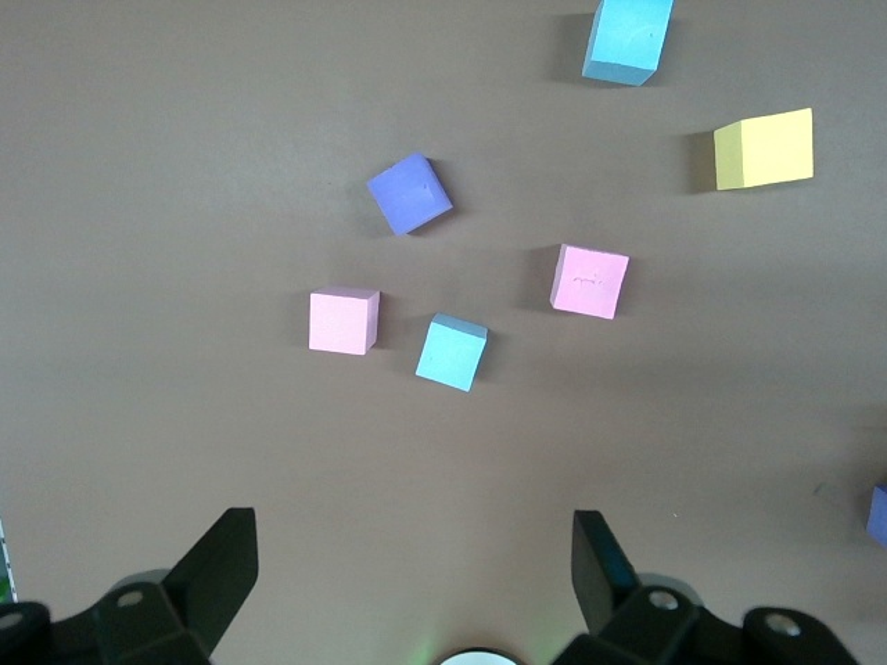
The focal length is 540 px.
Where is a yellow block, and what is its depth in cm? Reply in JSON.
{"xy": [768, 148], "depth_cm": 48.4}
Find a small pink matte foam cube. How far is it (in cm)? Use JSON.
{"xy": [589, 276], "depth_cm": 52.7}
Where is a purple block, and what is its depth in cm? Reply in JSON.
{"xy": [410, 197], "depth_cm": 52.6}
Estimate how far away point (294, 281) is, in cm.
61.7
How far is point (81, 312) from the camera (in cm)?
64.9
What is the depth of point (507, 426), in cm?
63.3
